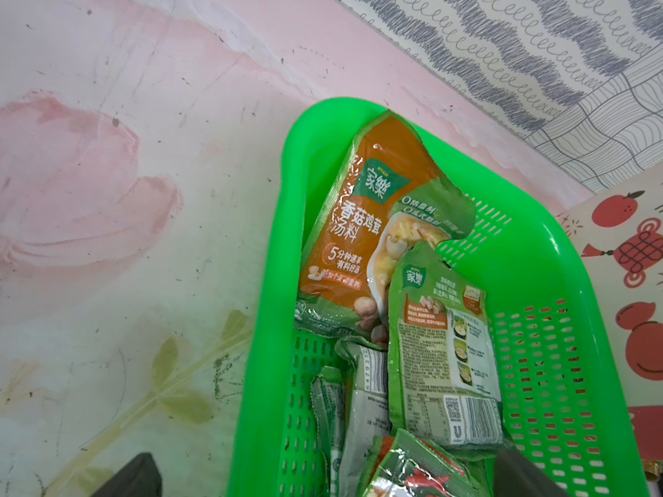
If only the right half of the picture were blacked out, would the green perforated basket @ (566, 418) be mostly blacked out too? Yes
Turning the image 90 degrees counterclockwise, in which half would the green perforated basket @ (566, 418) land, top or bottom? Top
